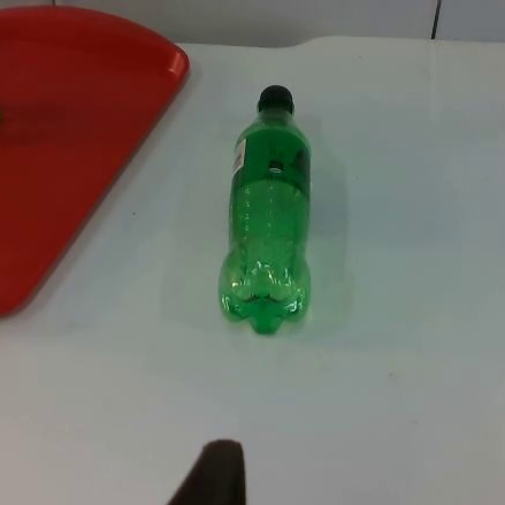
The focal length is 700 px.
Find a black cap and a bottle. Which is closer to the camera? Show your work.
Black cap: at (275, 97), depth ≈ 59.6 cm
Bottle: at (266, 276), depth ≈ 45.0 cm
Compare the depths: 45.0 < 59.6
Closer: bottle
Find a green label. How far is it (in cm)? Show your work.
Pixel: (270, 154)
Endpoints: (236, 157), (309, 164)
Size in pixels = √((309 - 236)² + (164 - 157)²) = 73 px
Actual size ≈ 5.5 cm
Depth = focal length · actual size / size in pixels = 700 · 5.5 / 73 = 52.7 cm
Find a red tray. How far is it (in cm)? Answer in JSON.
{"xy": [86, 79], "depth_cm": 67.9}
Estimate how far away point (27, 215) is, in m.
0.56
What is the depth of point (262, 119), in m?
0.57
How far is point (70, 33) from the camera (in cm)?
70.5
